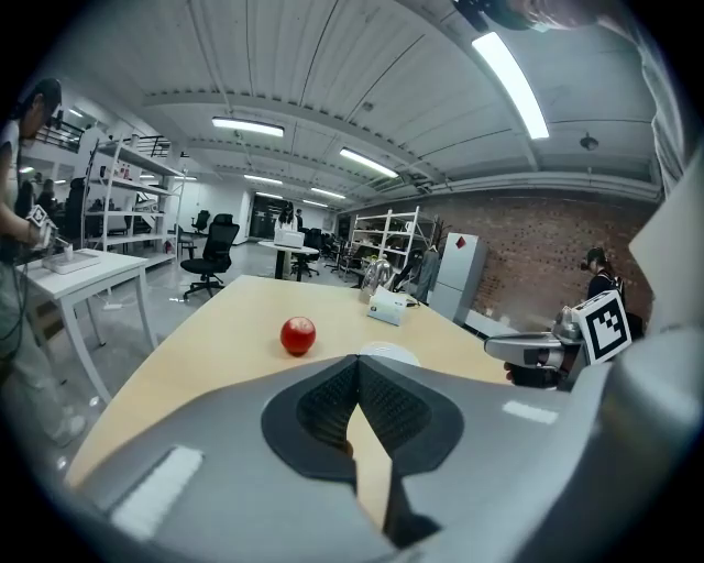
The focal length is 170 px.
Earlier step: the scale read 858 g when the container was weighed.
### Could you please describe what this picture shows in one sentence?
A gripper is held over a light wooden table with a red apple and a few other items on it, in a large room with shelves, office chairs and people in the background.

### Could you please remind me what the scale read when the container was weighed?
858 g

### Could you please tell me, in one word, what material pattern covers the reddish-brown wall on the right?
Brick

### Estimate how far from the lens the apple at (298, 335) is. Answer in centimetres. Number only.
32.1

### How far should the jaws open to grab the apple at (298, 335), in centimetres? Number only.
7.4

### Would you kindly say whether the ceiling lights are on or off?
They are on

